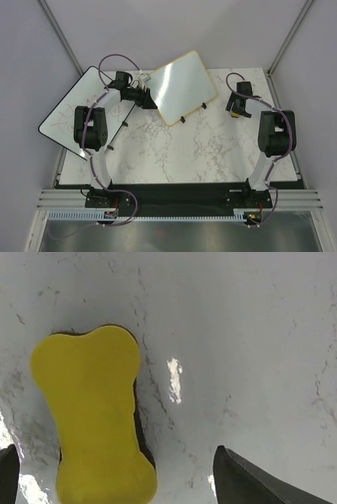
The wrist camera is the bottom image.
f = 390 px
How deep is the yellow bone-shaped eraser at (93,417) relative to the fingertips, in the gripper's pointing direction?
Approximately 0.009 m

